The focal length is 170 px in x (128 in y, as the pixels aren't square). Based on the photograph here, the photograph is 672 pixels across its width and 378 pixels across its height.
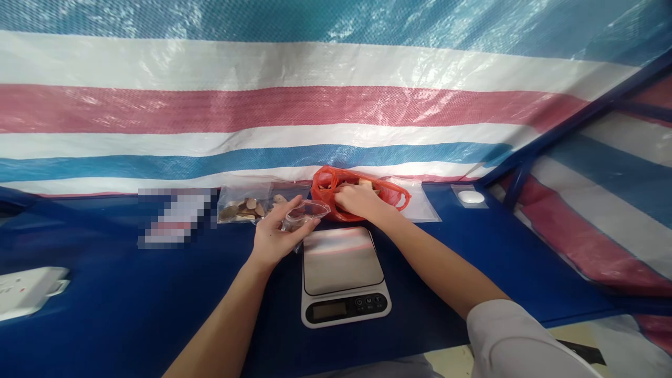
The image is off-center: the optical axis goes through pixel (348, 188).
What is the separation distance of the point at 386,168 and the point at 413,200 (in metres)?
0.134

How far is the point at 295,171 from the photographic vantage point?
40.9 centimetres

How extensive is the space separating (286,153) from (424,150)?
316mm

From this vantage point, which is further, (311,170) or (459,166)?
(459,166)

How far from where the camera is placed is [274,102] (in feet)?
0.803

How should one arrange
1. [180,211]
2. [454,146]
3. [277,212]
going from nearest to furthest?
[277,212] → [180,211] → [454,146]

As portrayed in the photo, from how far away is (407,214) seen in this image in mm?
411

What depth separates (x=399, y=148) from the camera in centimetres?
37.2

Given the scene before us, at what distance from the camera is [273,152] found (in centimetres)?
34.5

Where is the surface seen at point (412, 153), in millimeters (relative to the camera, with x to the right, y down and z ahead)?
(154, -112, 400)

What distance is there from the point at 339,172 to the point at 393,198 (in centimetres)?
15.5

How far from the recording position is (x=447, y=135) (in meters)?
0.356

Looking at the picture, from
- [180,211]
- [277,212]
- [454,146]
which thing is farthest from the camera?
[454,146]

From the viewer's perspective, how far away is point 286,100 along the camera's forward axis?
0.248m

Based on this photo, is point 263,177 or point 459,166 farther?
point 459,166

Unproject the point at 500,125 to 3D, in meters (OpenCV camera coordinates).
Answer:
(0.335, -0.183, 0.367)

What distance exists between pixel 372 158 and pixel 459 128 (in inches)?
7.64

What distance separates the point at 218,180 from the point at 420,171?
51.7cm

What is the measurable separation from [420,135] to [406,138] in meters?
0.029

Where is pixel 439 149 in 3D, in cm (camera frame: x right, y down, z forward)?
(22.4, -12.7, 40.7)

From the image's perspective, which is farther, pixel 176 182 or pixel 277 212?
pixel 176 182

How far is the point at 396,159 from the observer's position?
1.334 feet

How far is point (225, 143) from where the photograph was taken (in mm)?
289
